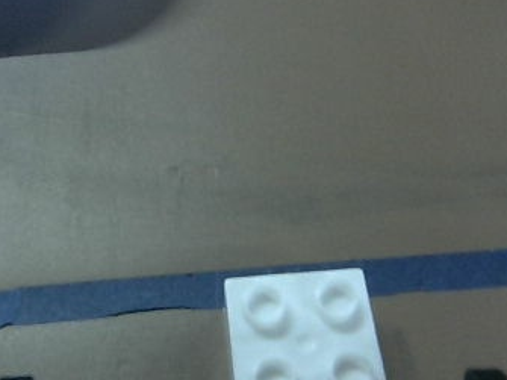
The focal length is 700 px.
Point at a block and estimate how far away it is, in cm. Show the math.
Position in the image: (306, 361)
Edges: (232, 361), (379, 348)
Apparent span = √((379 − 232)² + (361 − 348)²) = 148 px
Real span ≈ 3.2 cm
Distance from the camera = focal length × real span ÷ apparent span = 700 × 3.2 ÷ 148 = 15.1 cm
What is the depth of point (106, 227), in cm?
19.2
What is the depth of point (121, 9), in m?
0.234
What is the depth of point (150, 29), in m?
0.230
